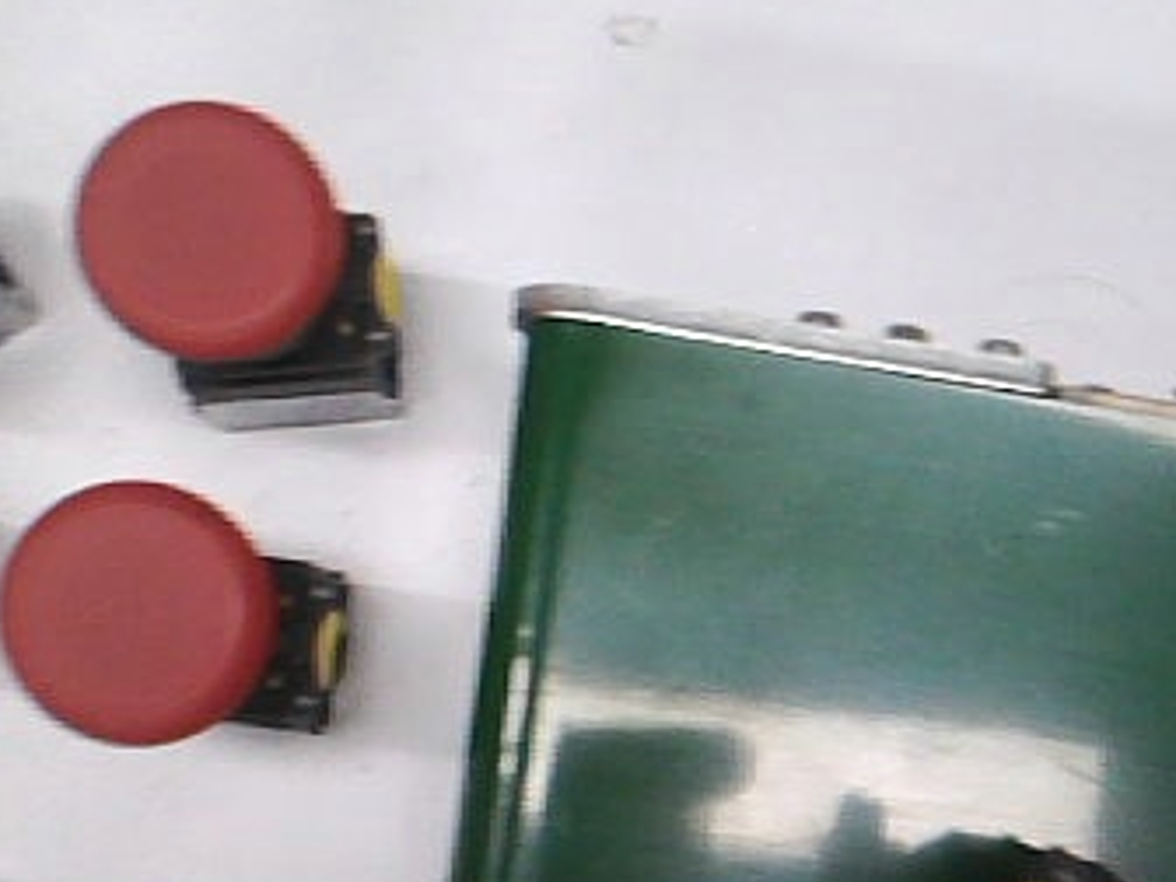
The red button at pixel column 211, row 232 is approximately 4cm in width.
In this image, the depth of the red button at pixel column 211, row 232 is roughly 25cm.
